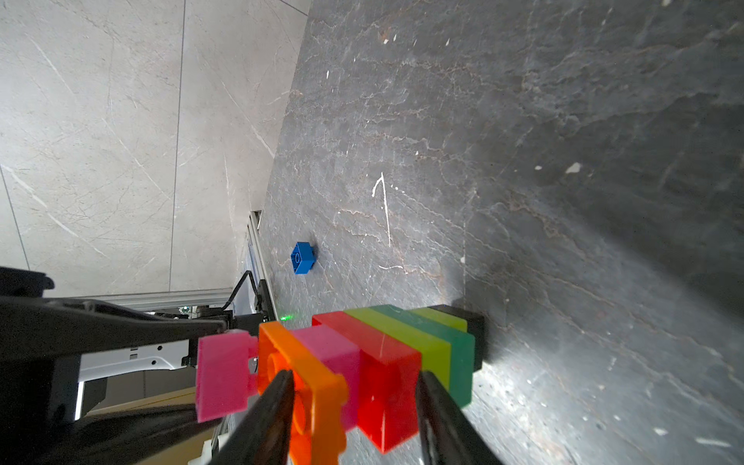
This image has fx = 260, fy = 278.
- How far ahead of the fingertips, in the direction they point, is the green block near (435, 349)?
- 2.5 cm
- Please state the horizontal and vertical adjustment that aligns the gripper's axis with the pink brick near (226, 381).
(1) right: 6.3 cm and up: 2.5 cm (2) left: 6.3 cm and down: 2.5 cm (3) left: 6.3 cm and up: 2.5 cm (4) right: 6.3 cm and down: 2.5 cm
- 2
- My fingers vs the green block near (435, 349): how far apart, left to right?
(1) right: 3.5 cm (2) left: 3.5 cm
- 1
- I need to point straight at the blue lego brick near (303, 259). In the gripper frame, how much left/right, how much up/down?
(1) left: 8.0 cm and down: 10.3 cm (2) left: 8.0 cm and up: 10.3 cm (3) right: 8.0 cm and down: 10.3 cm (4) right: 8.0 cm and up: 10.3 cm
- 1
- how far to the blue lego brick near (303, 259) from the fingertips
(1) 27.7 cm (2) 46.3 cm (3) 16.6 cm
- 1
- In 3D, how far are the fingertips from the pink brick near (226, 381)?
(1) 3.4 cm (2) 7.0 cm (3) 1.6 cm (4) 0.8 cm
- 2
